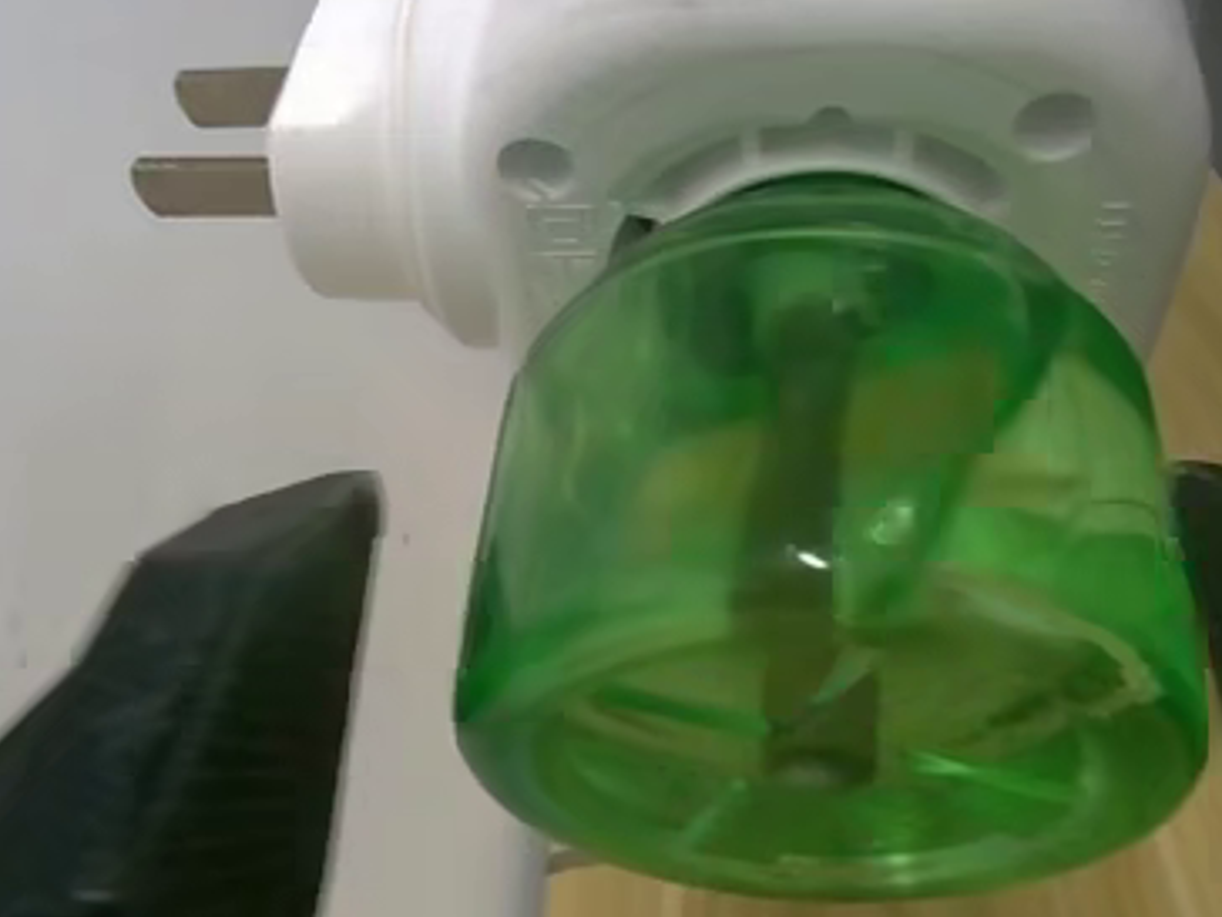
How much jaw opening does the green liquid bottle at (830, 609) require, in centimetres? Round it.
~5 centimetres.
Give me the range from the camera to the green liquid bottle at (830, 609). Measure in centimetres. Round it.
~8 centimetres.
